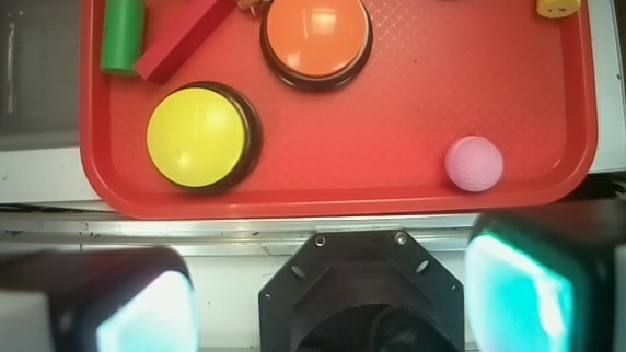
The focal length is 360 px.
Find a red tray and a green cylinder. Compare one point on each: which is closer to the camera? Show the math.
Red tray: pixel (438, 124), depth ≈ 28.7 cm
Green cylinder: pixel (124, 31), depth ≈ 25.8 cm
Depths: 25.8 < 28.7
Answer: green cylinder
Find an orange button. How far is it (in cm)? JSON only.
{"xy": [317, 26], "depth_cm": 25.2}
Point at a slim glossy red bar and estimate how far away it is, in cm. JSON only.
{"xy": [186, 31], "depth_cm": 25.7}
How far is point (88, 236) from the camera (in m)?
0.273
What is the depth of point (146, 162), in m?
0.277
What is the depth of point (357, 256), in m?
0.256
